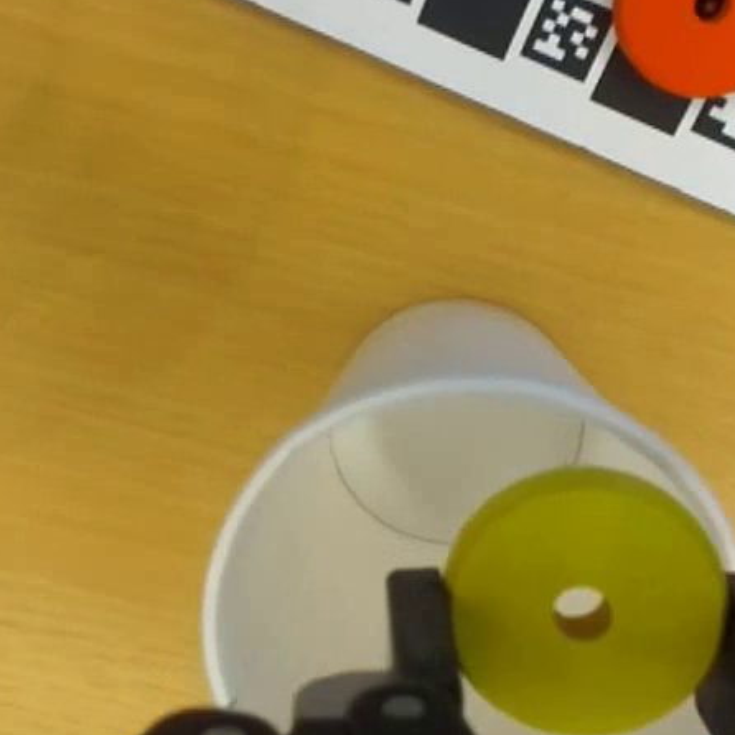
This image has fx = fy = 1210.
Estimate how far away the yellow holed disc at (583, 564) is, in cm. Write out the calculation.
Real span: about 3.6 cm
Edges: (569, 468), (609, 733)
Span in the image = sqrt((609 - 569)^2 + (733 - 468)^2) = 268 px
Distance = focal length * real span / span in the image = 1210 * 3.6 / 268 = 16.3 cm
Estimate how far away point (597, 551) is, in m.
0.15
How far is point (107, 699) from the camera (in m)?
0.33
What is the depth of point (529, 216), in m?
0.28
